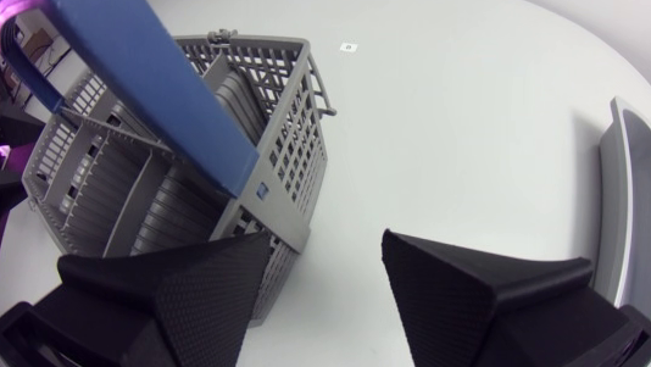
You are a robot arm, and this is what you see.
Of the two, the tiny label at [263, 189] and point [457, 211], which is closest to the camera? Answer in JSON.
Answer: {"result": "tiny label at [263, 189]"}
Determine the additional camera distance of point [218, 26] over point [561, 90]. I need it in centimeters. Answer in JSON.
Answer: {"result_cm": 11.9}
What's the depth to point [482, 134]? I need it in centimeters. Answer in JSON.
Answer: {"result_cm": 22.0}
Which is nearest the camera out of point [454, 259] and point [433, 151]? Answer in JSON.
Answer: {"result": "point [454, 259]"}
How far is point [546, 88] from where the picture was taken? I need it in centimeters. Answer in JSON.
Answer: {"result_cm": 23.2}
